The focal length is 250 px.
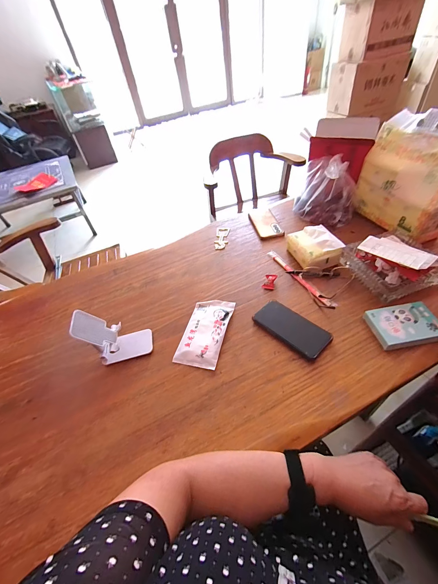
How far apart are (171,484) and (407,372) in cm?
43.7

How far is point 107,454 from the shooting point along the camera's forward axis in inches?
16.53

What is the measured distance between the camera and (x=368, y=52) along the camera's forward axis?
1783 mm

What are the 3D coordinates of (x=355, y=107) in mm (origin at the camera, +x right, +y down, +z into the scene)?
(1017, -1371, 1908)

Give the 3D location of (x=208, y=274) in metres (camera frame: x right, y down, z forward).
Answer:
(-0.028, -0.049, 0.709)

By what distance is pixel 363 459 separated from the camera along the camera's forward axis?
0.373 metres

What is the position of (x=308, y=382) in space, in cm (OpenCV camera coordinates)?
(16.5, 16.7, 46.2)

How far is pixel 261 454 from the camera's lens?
0.367 m

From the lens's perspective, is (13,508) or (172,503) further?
(13,508)

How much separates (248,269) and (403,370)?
0.409 metres

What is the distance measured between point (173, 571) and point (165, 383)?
29.8 centimetres

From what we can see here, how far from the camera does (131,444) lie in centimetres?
42.8

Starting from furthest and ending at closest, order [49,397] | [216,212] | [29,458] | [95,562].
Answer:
[216,212] > [49,397] > [29,458] > [95,562]

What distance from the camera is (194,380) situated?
19.41 inches

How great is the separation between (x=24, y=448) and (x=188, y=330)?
353 millimetres

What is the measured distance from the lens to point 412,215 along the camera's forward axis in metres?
0.642

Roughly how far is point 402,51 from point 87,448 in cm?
281.8

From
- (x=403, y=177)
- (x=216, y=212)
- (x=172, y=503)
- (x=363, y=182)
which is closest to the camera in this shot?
(x=172, y=503)

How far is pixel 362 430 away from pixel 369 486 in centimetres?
82.0

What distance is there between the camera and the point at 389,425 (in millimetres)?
663

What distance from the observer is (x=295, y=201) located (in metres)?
0.861

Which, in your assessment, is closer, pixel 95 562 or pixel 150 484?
pixel 95 562

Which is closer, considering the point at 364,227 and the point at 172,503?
the point at 172,503
